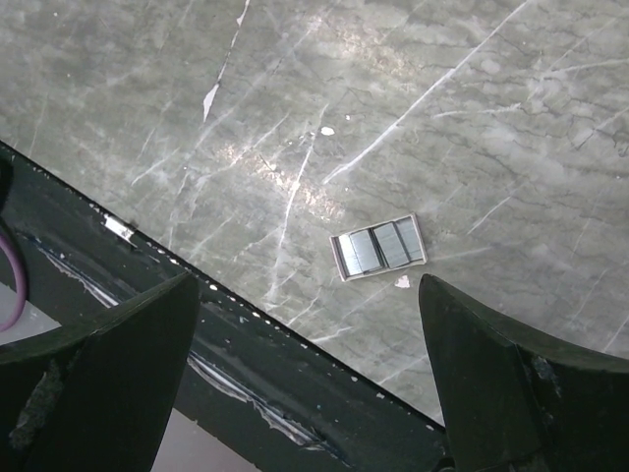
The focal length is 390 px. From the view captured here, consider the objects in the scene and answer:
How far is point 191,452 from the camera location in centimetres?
32.3

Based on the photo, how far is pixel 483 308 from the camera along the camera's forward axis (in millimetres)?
106

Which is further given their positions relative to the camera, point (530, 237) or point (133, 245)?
point (133, 245)

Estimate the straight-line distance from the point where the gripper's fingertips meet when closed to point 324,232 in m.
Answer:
0.11

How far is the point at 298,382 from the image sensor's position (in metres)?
0.28

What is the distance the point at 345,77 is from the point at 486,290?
0.506 ft

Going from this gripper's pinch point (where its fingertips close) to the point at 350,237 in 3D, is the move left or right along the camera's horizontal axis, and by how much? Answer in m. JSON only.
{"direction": "right", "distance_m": 0.024}

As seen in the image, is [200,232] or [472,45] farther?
[200,232]

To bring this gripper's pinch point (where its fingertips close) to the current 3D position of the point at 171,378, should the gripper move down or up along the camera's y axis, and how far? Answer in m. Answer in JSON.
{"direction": "down", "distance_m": 0.028}

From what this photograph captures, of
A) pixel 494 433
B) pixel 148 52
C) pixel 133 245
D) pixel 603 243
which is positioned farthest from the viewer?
pixel 133 245

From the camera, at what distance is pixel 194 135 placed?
273 millimetres

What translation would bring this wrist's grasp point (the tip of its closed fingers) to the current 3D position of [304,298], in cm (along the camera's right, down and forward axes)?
(-0.7, 2.6, 12.0)

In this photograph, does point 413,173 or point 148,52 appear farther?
point 148,52

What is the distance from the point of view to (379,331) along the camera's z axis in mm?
257

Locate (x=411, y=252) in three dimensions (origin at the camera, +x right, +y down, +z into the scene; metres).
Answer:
(0.055, 0.011, 0.239)

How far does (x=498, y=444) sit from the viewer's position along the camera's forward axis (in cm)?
8.2

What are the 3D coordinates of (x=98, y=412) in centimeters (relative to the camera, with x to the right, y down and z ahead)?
(-4.9, 3.9, 8.4)

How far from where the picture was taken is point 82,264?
323mm

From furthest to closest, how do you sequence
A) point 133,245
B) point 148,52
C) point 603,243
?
point 133,245 > point 148,52 > point 603,243

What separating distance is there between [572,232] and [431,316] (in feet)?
0.43

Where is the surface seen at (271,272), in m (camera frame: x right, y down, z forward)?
(-0.035, 0.027, 0.273)

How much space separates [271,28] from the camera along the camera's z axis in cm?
24.3

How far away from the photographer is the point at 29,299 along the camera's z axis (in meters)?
0.35

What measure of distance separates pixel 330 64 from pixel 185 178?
131 millimetres

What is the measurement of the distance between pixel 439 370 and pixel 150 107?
0.26m

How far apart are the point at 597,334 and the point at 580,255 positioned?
0.156 feet
